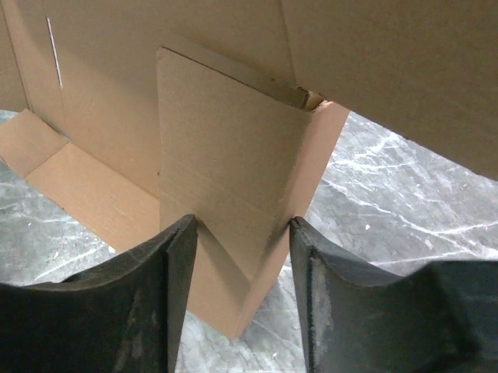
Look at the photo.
For someone behind the camera facing the same way, is the box seen at 410,65 on their right-hand side?
A: yes
B: no
Answer:
A
To get the box seen at 410,65 out of the picture by the longest sideways route, do I slide it left or right?
A: left
B: right
Answer:
A
